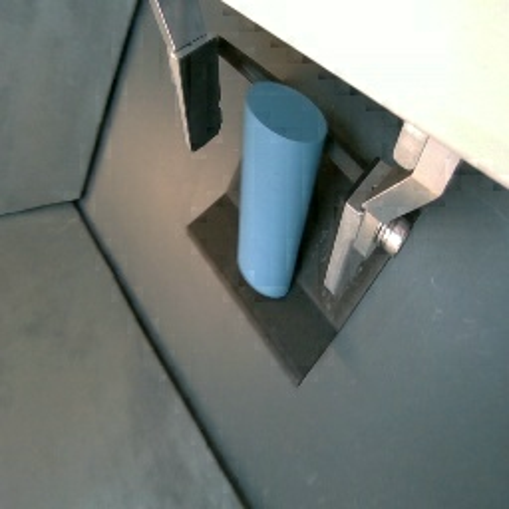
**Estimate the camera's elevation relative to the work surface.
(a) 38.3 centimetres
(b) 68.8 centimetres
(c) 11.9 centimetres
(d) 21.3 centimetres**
d

